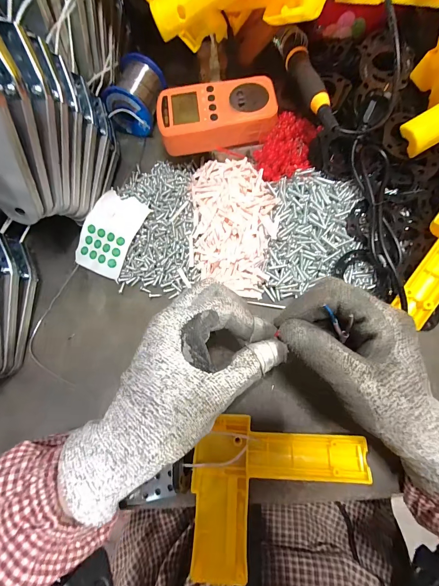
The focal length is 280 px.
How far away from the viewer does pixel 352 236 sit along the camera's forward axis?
29.4cm

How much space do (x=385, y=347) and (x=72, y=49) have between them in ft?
1.29

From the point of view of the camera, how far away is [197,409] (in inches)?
6.17

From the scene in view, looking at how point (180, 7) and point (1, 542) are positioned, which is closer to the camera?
point (1, 542)

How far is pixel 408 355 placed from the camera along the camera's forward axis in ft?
0.56

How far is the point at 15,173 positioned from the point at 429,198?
0.39 m

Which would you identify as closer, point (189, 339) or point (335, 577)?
point (189, 339)

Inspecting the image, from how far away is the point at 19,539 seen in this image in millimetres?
139

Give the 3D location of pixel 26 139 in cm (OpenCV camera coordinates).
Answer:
(-14.9, -11.8, 21.4)

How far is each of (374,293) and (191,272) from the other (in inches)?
7.73

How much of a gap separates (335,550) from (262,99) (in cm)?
53.6

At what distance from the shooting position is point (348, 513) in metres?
0.39

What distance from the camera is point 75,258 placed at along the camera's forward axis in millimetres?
317

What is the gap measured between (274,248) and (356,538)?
0.41 m

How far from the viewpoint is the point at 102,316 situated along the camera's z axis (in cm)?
30.4

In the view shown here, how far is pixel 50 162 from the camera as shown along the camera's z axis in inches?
9.68

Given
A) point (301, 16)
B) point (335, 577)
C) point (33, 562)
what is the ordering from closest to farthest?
point (33, 562), point (301, 16), point (335, 577)

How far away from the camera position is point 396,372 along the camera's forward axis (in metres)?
0.17

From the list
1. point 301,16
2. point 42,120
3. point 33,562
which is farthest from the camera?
point 301,16

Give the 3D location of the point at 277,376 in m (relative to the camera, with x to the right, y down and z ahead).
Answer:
(0.058, 0.083, 0.277)

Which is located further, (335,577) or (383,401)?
(335,577)

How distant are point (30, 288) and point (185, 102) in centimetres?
26.2

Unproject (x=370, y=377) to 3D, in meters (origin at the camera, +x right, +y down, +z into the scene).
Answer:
(0.094, 0.053, 0.173)
